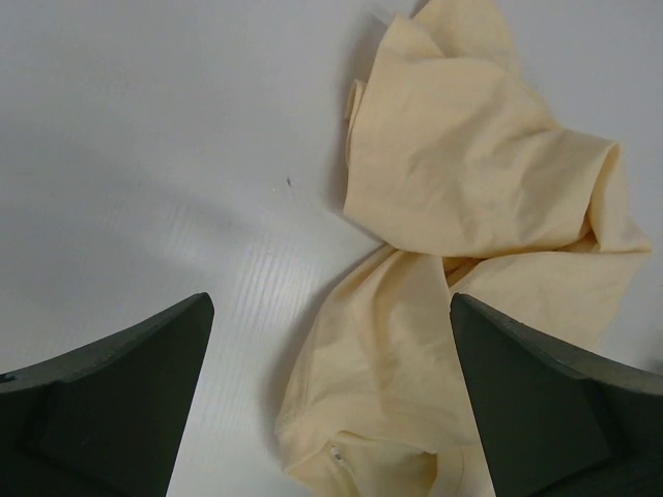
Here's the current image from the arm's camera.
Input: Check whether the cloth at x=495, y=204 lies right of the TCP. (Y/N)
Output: Y
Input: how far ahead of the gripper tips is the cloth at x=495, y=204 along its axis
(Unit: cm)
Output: approx. 13.4 cm
